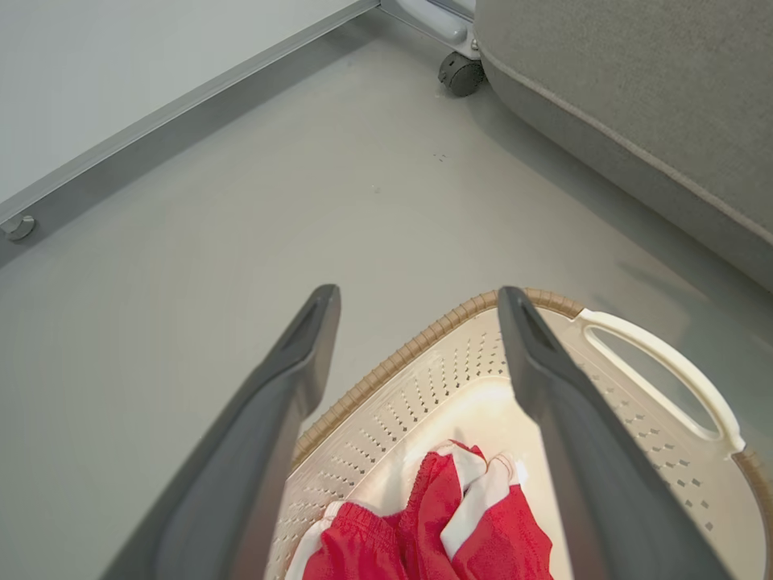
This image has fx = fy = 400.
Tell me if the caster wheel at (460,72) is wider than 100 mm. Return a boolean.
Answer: false
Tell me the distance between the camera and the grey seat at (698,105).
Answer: It's 297 mm away.
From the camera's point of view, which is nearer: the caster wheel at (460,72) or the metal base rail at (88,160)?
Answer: I'd say the metal base rail.
